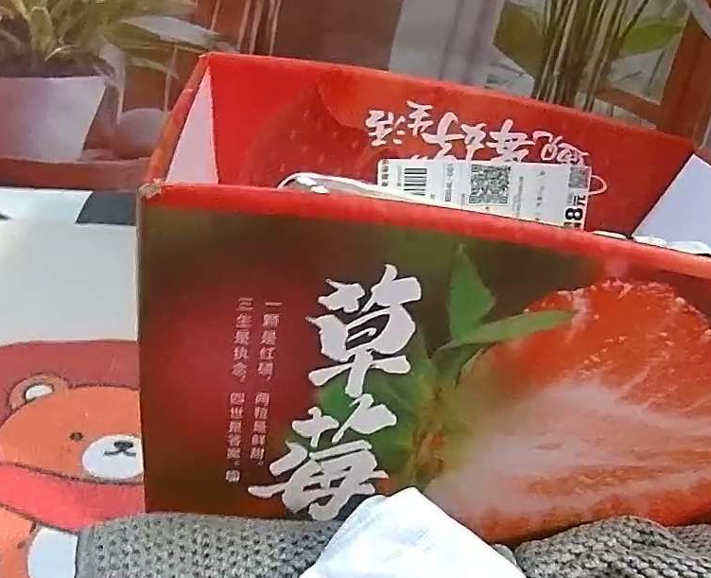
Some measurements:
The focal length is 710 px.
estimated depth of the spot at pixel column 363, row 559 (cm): 13.5
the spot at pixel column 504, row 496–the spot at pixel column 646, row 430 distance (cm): 5.1
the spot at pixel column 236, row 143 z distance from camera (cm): 36.6
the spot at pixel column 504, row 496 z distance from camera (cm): 21.5
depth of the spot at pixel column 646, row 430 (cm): 21.0
